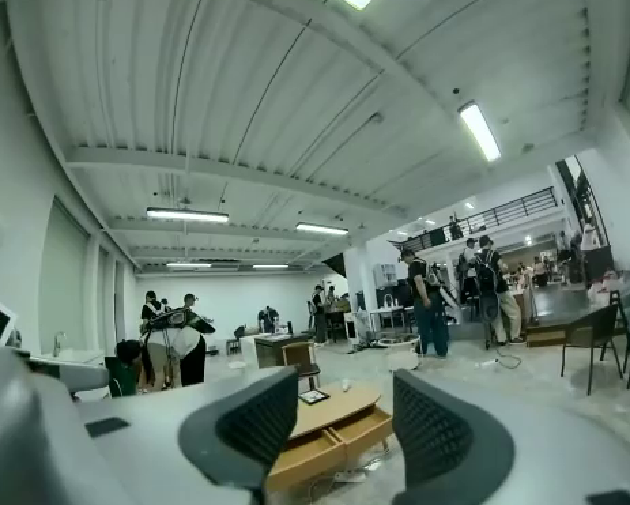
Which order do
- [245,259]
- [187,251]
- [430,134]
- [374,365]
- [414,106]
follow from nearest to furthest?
[414,106] → [430,134] → [374,365] → [187,251] → [245,259]

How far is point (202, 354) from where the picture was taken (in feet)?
6.189

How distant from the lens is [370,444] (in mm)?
803

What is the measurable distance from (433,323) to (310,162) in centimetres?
286.6

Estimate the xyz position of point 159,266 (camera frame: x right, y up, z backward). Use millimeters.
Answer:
(-4235, -301, -5061)

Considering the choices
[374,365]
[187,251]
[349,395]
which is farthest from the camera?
[187,251]

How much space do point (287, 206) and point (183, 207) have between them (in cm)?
174.9

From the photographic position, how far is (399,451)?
965 mm

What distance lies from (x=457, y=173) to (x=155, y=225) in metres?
5.401

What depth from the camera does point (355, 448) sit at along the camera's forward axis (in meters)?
0.763

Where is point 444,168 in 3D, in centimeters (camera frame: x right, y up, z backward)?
(199.0, 138.0, -276.9)

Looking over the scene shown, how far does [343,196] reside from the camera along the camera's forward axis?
3.320 m

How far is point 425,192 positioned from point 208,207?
153.19 inches

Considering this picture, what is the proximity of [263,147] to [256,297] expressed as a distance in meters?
4.476

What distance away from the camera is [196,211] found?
9.448 feet

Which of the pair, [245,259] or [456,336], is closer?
[456,336]

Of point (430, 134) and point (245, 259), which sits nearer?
point (430, 134)

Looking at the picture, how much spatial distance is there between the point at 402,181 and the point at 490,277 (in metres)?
2.035

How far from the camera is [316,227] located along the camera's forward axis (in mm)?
3985

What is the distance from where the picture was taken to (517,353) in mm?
1767

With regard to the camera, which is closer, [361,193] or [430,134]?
[430,134]

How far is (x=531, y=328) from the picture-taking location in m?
1.977

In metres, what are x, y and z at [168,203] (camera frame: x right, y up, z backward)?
(-2.356, 0.801, -3.003)
